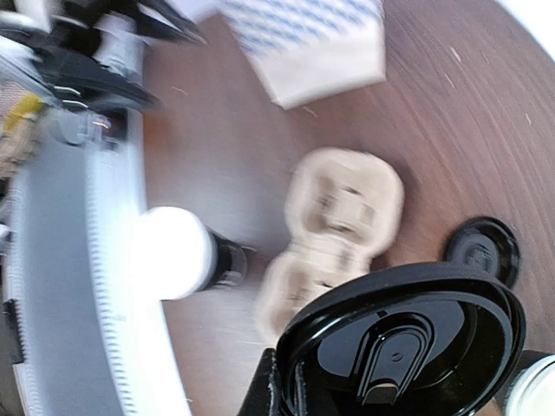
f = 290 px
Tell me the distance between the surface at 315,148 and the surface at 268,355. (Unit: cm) Approximately 30.7 cm
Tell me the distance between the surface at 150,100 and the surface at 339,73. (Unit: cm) Approximately 25.9 cm
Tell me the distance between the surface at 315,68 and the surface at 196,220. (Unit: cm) Approximately 22.9 cm
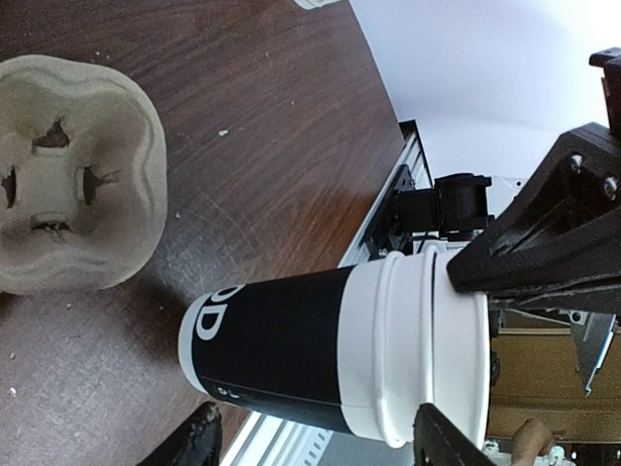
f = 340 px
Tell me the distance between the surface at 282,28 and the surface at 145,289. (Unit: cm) Approximately 28.8 cm
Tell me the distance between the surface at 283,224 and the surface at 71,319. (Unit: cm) Approximately 19.1 cm
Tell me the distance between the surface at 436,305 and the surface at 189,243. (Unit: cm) Approximately 16.9 cm
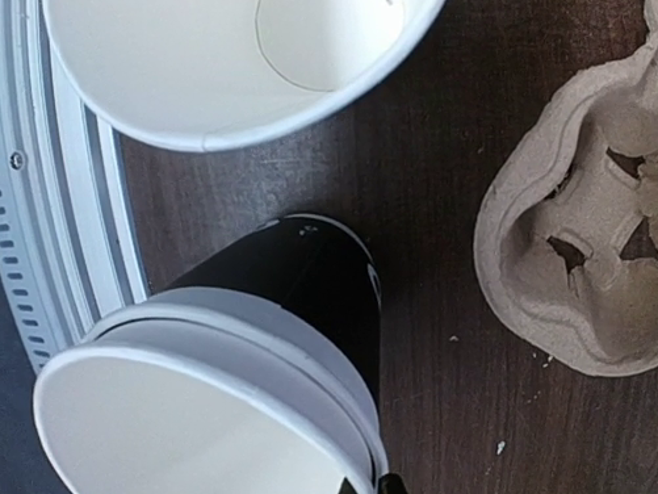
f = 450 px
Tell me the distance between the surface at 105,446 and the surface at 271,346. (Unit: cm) Approximately 6.3 cm
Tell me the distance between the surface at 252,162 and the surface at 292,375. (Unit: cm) Approximately 12.9 cm
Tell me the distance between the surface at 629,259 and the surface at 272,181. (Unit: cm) Approximately 16.3 cm
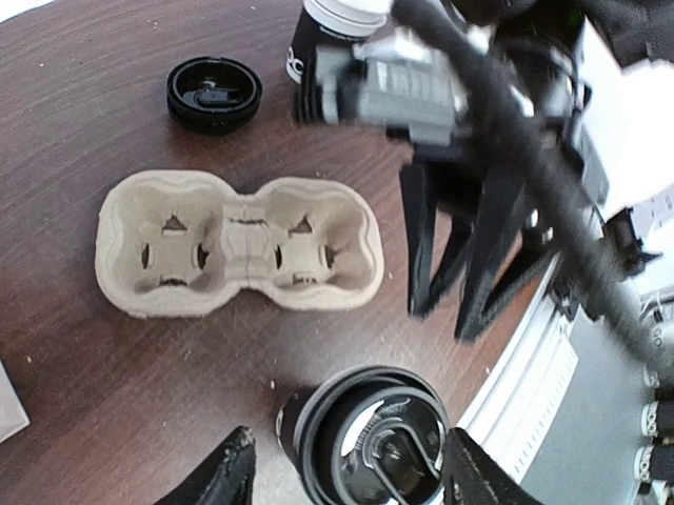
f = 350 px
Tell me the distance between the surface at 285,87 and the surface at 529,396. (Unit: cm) Approximately 45.4 cm
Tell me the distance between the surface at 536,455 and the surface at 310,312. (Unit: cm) Approximately 32.5 cm
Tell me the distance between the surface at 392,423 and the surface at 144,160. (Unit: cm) Approximately 28.4 cm
